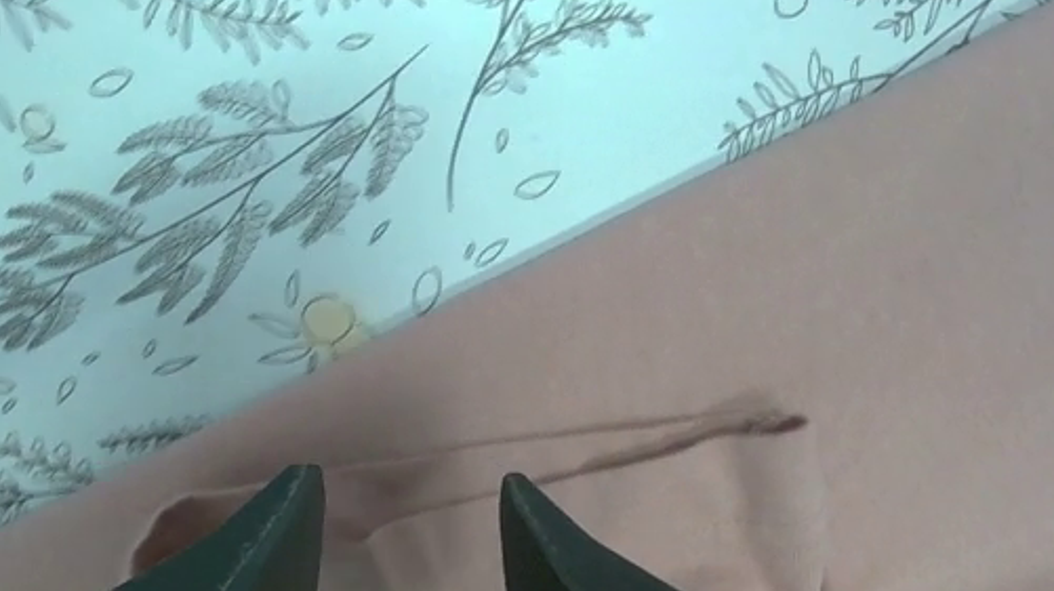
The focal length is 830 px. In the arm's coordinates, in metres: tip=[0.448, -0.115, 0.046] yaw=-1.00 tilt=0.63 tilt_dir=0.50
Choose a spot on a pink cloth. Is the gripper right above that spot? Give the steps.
Pink cloth: at (884, 276)
Where the gripper would land: (400, 437)
Offset right in the image ≈ 0.103 m
Offset up in the image ≈ 0.035 m
Image right, in the arm's axes = (cos(yaw), sin(yaw)) = (cos(-1.00), sin(-1.00)) = (0.540, -0.841)
Image up, in the arm's axes = (-sin(yaw), cos(yaw)) = (0.841, 0.540)
Move = offset right * image right + offset up * image up = 0.103 * (0.540, -0.841) + 0.035 * (0.841, 0.540) = (0.085, -0.068) m
Goal = tip + move = (0.448, -0.115) + (0.085, -0.068) = (0.533, -0.183) m
Distance to move = sqrt(0.085^2 + (-0.068)^2) = 0.109 m
Lined up (within 0.02 m)? 0.109 >= 0.02, so no
